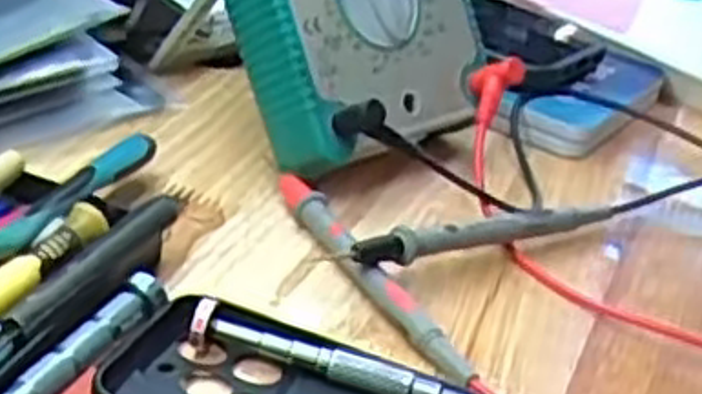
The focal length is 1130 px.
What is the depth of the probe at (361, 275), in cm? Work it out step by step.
Opposite edges: (280, 175), (467, 386)
Real size ≈ 10.1 cm
Size in the image = √((467 - 280)² + (386 - 175)²) = 282 px
Depth = focal length · real size / size in the image = 1130 · 10.1 / 282 = 40.5 cm
